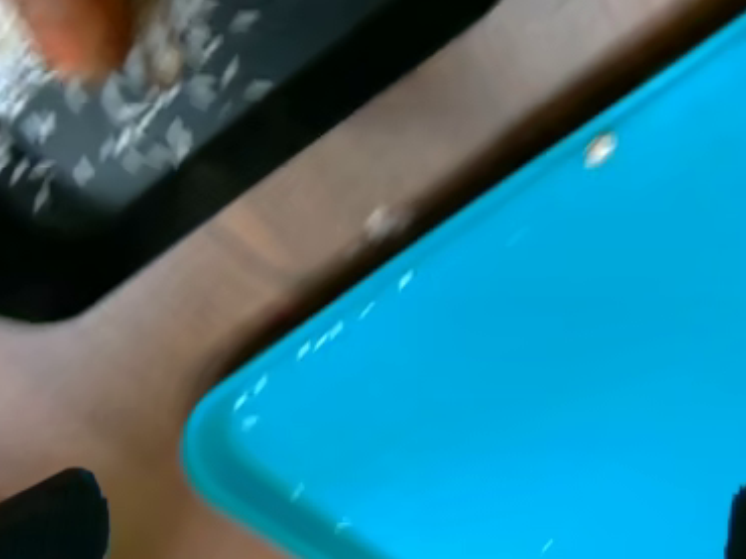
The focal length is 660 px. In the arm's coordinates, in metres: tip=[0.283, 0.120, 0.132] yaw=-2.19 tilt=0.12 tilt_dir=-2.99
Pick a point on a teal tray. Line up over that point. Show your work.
Teal tray: pixel (714, 311)
Spot straight below the gripper: (381, 155)
Error right in the picture ~ 0.129 m
Error up in the picture ~ -0.065 m
Picture right, in the arm's axes = (cos(yaw), sin(yaw)) = (cos(-2.19), sin(-2.19)) = (-0.580, -0.814)
Picture up, in the arm's axes = (-sin(yaw), cos(yaw)) = (0.814, -0.580)
Move = error right * picture right + error up * picture up = 0.129 * (-0.580, -0.814) + (-0.065) * (0.814, -0.580) = (-0.128, -0.067) m
Goal = tip + move = (0.283, 0.120) + (-0.128, -0.067) = (0.155, 0.053) m
Distance to move = sqrt((-0.128)**2 + (-0.067)**2) = 0.144 m
Lined up before the move (within 0.02 m)? 0.144 >= 0.02, so no
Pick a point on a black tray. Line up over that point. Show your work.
Black tray: pixel (339, 39)
Spot straight below the gripper: (381, 155)
Error right in the picture ~ -0.011 m
Error up in the picture ~ 0.038 m
Picture right, in the arm's axes = (cos(yaw), sin(yaw)) = (cos(-2.19), sin(-2.19)) = (-0.580, -0.814)
Picture up, in the arm's axes = (-sin(yaw), cos(yaw)) = (0.814, -0.580)
Move = error right * picture right + error up * picture up = -0.011 * (-0.580, -0.814) + 0.038 * (0.814, -0.580) = (0.037, -0.013) m
Goal = tip + move = (0.283, 0.120) + (0.037, -0.013) = (0.320, 0.107) m
Distance to move = sqrt(0.037**2 + (-0.013)**2) = 0.039 m
Lined up before the move (within 0.02 m)? 0.039 >= 0.02, so no
